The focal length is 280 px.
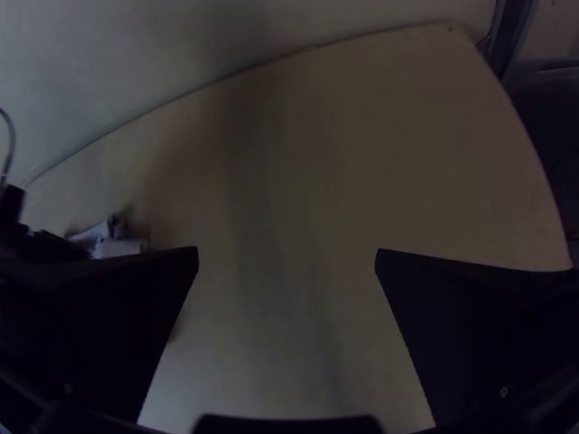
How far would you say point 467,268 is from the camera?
64 mm

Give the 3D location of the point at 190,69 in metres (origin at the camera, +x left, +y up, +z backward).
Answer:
(0.164, 0.240, -0.399)

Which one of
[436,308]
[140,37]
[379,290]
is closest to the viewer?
[436,308]

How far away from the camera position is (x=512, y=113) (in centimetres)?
27.2

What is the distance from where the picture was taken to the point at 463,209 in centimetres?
27.6

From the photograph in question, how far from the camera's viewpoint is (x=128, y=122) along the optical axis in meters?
0.47

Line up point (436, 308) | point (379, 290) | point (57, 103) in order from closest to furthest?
point (436, 308) → point (379, 290) → point (57, 103)

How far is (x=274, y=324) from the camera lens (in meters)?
0.31

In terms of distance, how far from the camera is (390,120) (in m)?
0.32

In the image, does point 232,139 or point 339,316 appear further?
point 232,139

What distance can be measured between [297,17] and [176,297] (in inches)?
15.81

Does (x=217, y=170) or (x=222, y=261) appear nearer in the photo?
(x=222, y=261)

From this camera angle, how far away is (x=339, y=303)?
11.62 inches

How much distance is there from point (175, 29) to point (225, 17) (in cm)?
7.7

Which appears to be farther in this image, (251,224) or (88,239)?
(88,239)

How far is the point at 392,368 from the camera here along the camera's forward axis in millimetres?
262

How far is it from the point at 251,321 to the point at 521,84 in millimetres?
797

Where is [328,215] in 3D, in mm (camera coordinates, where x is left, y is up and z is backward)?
(-44, 2, -321)

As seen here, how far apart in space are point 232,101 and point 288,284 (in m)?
0.28

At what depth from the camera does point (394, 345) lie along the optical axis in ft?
0.88

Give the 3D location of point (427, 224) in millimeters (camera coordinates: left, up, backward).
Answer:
(-151, -11, -285)

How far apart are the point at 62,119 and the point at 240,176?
0.44m

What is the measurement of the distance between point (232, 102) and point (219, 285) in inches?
10.57
